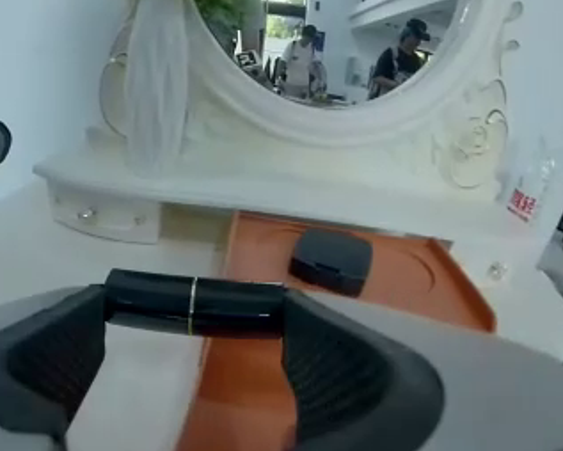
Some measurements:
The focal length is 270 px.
What depth would a depth sensor at the camera report for the surface at 148,338?
1. 12.9 in
2. 8.9 in
2.
quick check: the surface at 425,281 or the surface at 59,110 closer to cam?
1. the surface at 59,110
2. the surface at 425,281
2.
Find the depth of the surface at 366,141.
1. 27.8 in
2. 14.8 in
2.
Which is closer to the camera if you compare the surface at 194,197 and the surface at 160,338?
1. the surface at 194,197
2. the surface at 160,338
2.
Where along the depth axis is the surface at 32,253, counting from the camera?
1. 9.6 in
2. 16.4 in
3. 3.3 in
4. 5.6 in
1.
Work out how far the surface at 59,110 is from the surface at 194,197.
1. 8.5 in
2. 36.3 in
3. 17.6 in
4. 4.1 in
3.
What distance is there between the surface at 366,141 and the surface at 425,281?
1. 18.4 in
2. 12.0 in
3. 7.9 in
4. 28.0 in
3.
